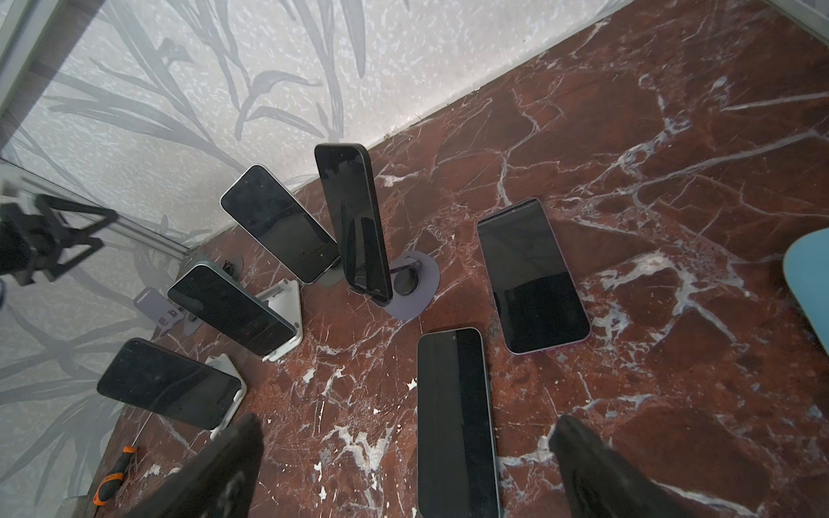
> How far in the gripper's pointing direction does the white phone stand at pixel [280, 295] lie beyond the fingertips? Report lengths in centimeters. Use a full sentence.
The remaining forward travel before the fingers are even with the white phone stand at pixel [280, 295] is 33.6 cm.
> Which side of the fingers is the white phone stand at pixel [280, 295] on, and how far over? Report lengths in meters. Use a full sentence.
Lining my fingers up with the white phone stand at pixel [280, 295] takes a sideways move of 0.205 m left.
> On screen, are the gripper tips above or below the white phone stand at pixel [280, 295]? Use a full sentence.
The gripper tips appear below the white phone stand at pixel [280, 295] in the 2D image.
